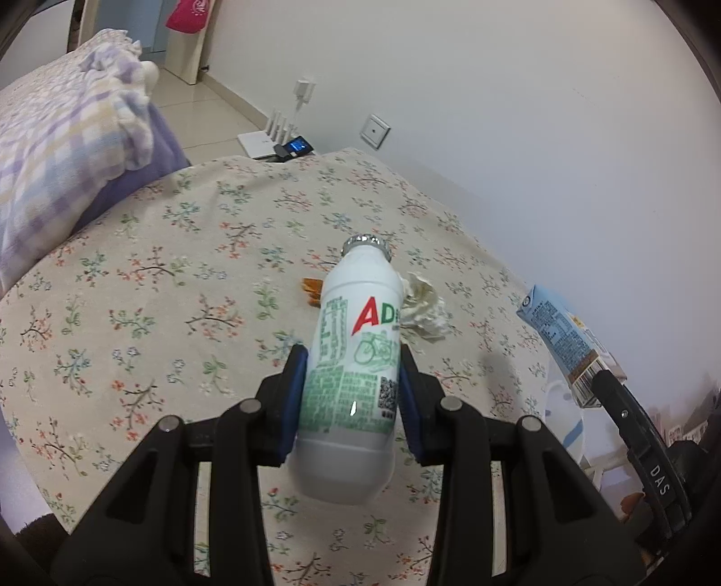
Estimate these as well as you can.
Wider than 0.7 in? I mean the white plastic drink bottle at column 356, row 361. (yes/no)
Yes
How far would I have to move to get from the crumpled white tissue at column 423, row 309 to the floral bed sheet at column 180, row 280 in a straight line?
10.1 in
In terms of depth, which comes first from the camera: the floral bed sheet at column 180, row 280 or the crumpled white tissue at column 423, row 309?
The floral bed sheet
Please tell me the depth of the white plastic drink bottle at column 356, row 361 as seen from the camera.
3.8 in
